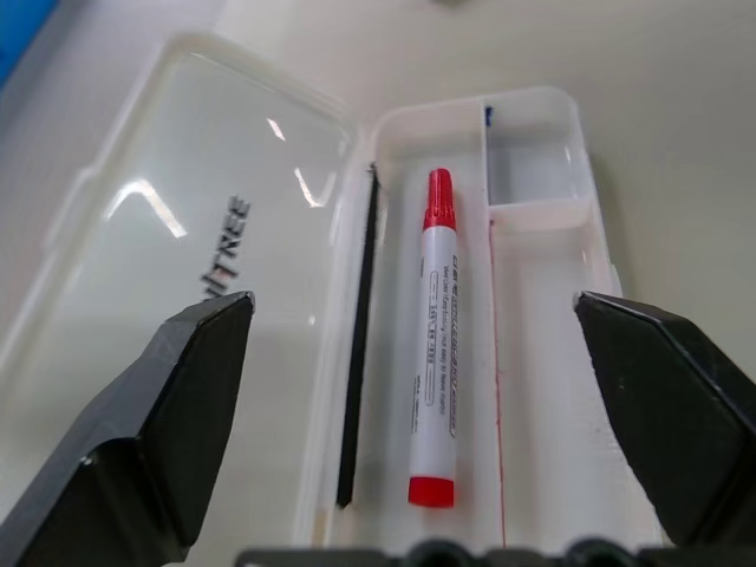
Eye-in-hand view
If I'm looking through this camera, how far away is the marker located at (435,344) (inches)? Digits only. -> 6.6
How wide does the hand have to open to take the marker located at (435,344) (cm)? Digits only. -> 1.3
